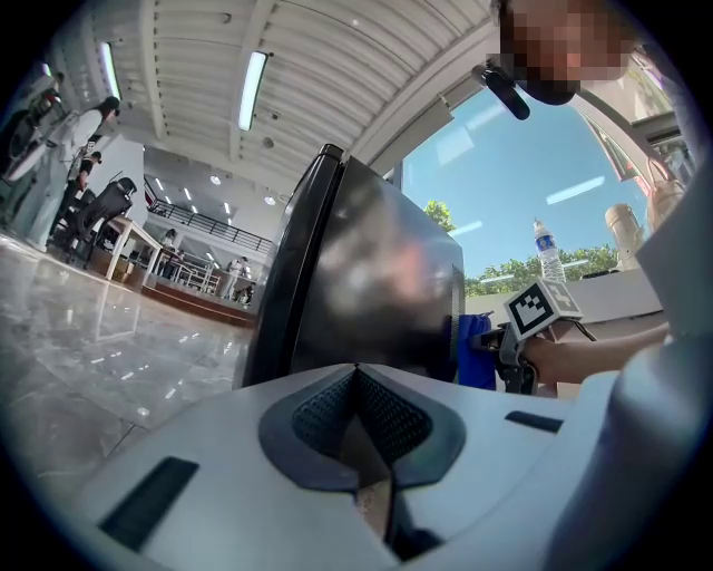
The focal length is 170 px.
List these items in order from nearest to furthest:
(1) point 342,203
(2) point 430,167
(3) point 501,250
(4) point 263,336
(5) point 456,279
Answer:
(4) point 263,336 → (1) point 342,203 → (5) point 456,279 → (3) point 501,250 → (2) point 430,167

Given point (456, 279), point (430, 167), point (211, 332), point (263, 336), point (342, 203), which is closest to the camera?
point (263, 336)

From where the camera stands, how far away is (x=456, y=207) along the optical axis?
110.9cm

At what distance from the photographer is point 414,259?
26.6 cm

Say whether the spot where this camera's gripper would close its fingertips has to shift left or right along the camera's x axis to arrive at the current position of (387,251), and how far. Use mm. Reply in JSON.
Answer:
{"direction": "right", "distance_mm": 37}

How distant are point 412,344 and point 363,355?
0.088 meters

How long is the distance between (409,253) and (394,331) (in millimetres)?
125

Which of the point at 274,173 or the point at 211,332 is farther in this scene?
the point at 274,173

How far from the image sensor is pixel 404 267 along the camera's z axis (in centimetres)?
24.9

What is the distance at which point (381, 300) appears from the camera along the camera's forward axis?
21.3cm

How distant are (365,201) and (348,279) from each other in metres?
0.121

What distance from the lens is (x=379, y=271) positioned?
21.9cm

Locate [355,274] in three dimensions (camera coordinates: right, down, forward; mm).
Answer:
(1, -9, 197)

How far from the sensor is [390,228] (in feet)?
0.808

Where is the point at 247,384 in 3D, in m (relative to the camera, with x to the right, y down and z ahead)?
(-0.104, 0.099, 0.132)

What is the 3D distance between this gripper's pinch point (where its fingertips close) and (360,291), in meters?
0.098

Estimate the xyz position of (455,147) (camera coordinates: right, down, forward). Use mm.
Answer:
(963, -1304, 1221)

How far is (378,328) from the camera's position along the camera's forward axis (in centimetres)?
20.3

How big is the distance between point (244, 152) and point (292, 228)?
4208 mm

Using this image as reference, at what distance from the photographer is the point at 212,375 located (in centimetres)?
43.0

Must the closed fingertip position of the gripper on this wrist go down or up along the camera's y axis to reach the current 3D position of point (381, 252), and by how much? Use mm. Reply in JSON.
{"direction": "up", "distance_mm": 95}

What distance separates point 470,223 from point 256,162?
4.083m

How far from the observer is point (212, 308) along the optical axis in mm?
1954

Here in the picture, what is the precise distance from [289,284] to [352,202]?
0.454 feet

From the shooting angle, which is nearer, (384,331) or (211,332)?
(384,331)

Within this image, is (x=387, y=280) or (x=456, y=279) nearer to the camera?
(x=387, y=280)

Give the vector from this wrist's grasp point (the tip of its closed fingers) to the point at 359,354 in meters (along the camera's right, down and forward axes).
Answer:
(-0.003, 0.028, 0.073)
